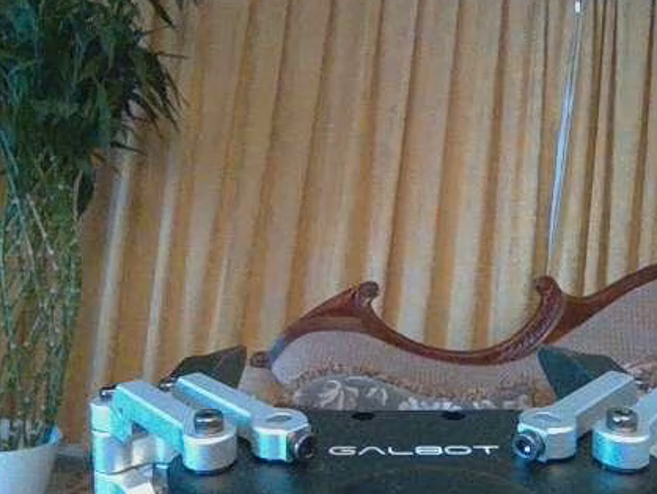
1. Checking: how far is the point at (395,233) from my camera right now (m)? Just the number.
2.459
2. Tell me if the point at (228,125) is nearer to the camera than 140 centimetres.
no
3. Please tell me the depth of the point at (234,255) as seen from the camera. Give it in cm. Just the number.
251.3
